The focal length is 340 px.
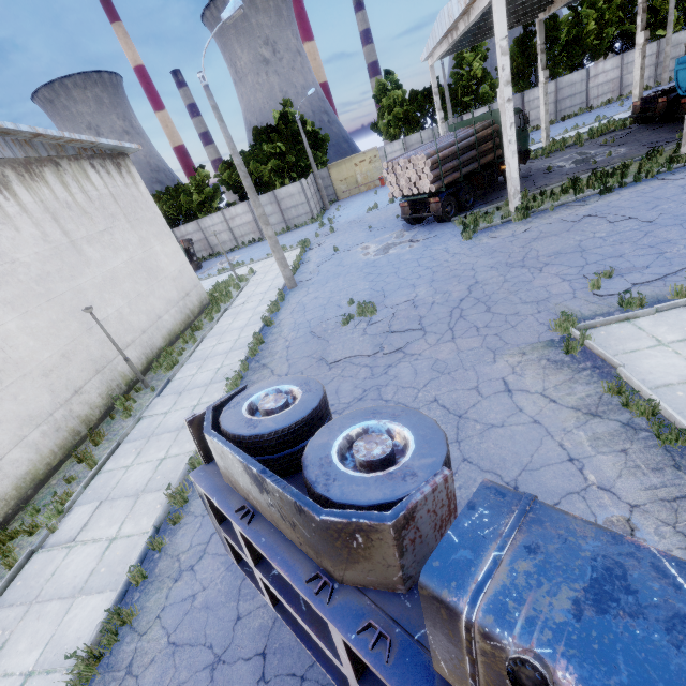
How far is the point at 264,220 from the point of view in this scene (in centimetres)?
1538

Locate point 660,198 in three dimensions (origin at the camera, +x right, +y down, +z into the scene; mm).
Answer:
(10822, -4909, 11680)

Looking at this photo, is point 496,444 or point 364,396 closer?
point 496,444

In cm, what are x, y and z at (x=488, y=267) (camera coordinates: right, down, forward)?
(492, -256, 1161)

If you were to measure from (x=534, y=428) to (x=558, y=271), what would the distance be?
20.1 feet

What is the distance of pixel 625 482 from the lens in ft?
15.1

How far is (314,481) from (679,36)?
51.9 m

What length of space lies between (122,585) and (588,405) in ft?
27.3

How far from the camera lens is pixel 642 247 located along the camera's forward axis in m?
9.46

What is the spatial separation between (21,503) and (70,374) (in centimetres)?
371

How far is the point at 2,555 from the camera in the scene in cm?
689

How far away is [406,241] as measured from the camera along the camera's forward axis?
1727 centimetres

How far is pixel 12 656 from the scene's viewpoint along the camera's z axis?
17.7 ft

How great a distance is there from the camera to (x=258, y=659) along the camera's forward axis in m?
4.27

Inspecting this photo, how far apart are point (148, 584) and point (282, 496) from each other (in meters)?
4.91

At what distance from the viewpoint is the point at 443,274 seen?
12.3m

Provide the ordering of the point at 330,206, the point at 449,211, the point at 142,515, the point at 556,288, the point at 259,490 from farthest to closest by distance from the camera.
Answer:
the point at 330,206
the point at 449,211
the point at 556,288
the point at 142,515
the point at 259,490

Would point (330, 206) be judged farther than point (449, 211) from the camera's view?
Yes

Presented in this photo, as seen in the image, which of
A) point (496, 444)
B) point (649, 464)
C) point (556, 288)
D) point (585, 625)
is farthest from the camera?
point (556, 288)

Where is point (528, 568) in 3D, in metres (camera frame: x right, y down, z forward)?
(0.87, 1.05, 1.60)

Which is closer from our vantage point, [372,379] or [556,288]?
[372,379]

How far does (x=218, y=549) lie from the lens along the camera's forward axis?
19.0 ft

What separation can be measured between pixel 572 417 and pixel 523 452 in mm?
1100
